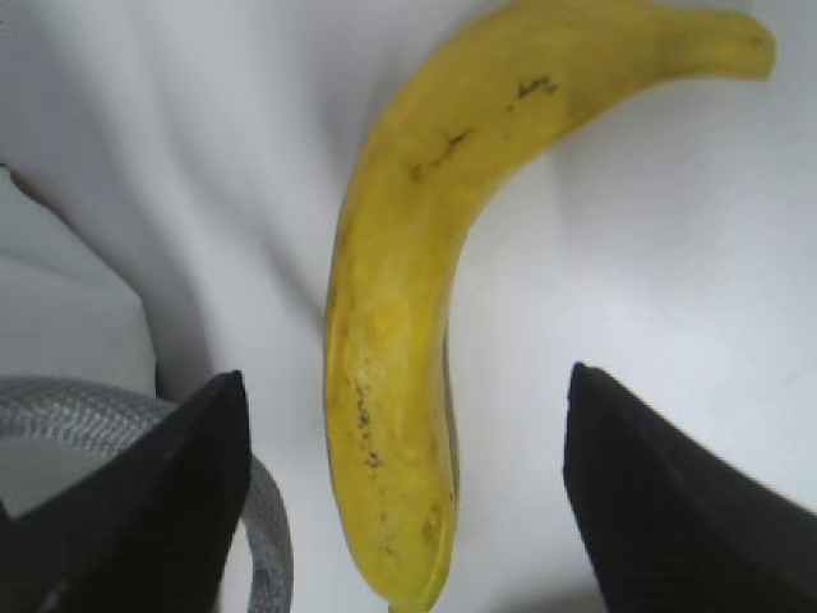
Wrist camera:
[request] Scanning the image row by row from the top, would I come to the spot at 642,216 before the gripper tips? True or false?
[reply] True.
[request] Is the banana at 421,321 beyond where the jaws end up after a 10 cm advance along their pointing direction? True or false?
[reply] False
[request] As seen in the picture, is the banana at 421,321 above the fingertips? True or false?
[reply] True.
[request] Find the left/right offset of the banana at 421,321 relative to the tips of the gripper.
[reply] Looks like 0.5 cm to the right.
